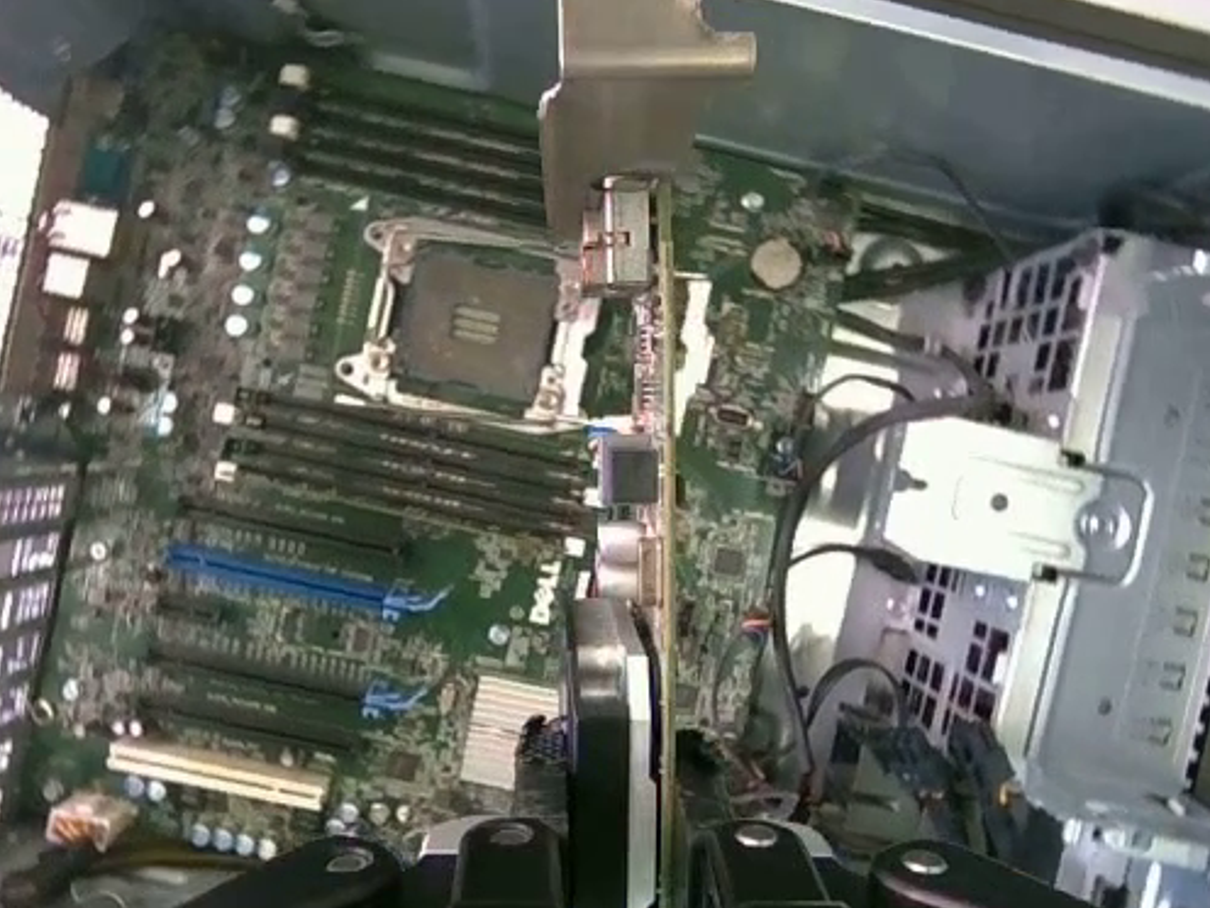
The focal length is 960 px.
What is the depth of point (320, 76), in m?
0.38
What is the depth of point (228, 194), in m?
0.39
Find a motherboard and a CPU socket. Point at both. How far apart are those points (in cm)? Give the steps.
Motherboard: pixel (342, 386), depth ~ 38.9 cm
CPU socket: pixel (484, 316), depth ~ 38.9 cm
Offset across the image ~ 6.4 cm
Depth offset = 38.9 - 38.9 = 0.0 cm
Total distance = sqrt(offset across the image**2 + depth offset**2) = sqrt(6.4**2 + 0.0**2) = 6.4 cm
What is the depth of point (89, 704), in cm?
39.0
